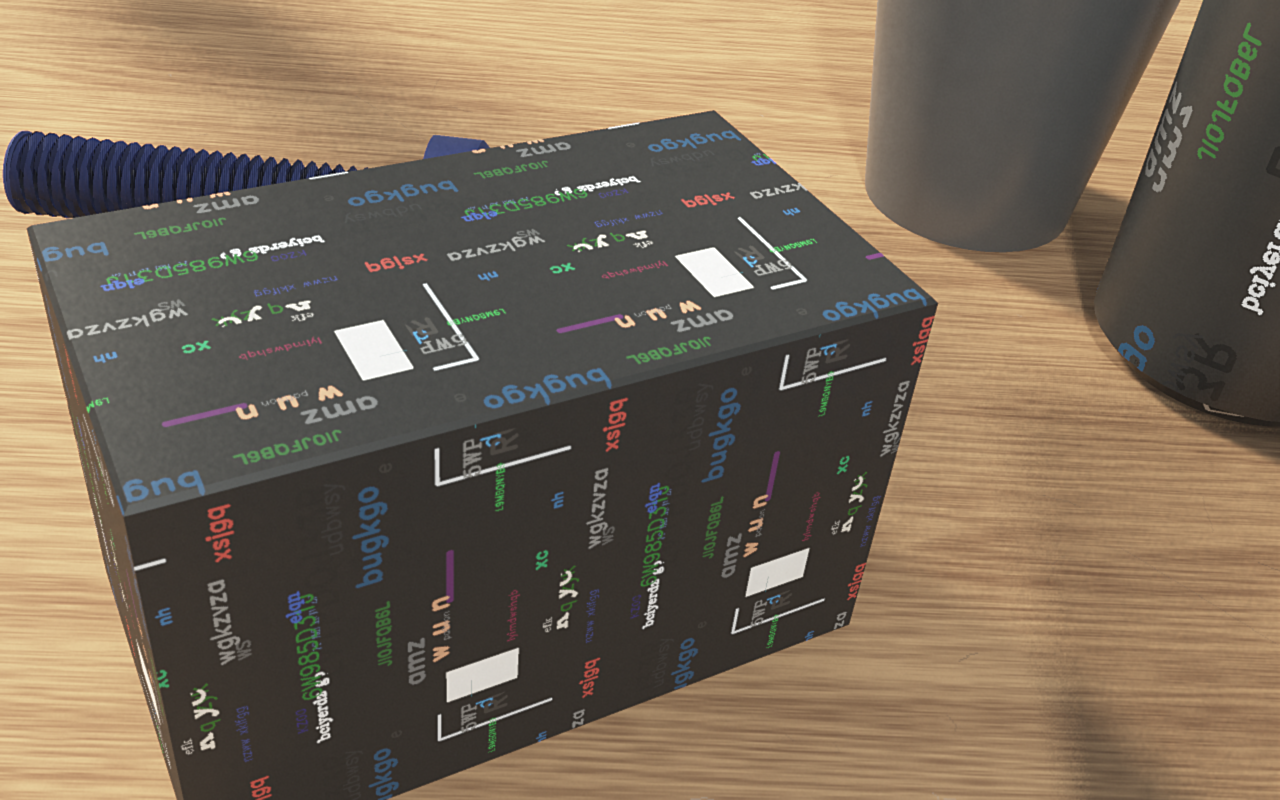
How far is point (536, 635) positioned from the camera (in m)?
0.202

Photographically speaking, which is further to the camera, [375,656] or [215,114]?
[215,114]

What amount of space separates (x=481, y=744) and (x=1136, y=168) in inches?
11.42

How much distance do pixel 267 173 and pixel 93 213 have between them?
0.043 meters

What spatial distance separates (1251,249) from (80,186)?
258 mm

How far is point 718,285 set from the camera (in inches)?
7.82

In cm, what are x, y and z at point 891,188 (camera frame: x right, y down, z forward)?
(6.8, -5.8, 36.1)

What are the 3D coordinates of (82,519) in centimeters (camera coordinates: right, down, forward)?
(-10.6, 2.3, 25.2)

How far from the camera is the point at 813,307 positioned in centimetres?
19.6

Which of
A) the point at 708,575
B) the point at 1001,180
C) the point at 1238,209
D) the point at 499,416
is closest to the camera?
the point at 499,416

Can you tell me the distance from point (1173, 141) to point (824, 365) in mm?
139

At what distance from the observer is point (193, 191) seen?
303 millimetres

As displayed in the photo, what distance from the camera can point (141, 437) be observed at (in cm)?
16.1

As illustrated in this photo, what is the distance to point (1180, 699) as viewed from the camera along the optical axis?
241 millimetres

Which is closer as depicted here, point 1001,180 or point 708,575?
point 708,575

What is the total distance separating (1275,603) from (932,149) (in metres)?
0.141

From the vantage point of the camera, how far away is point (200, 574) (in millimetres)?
162

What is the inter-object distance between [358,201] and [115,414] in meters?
0.059

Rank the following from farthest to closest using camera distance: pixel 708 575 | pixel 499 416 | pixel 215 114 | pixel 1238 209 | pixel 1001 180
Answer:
1. pixel 215 114
2. pixel 1001 180
3. pixel 1238 209
4. pixel 708 575
5. pixel 499 416

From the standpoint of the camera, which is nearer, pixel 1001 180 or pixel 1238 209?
pixel 1238 209

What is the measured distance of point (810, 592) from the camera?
9.19 inches

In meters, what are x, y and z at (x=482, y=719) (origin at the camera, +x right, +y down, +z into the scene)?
(-0.025, 0.050, 0.209)

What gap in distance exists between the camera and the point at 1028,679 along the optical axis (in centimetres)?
24.1
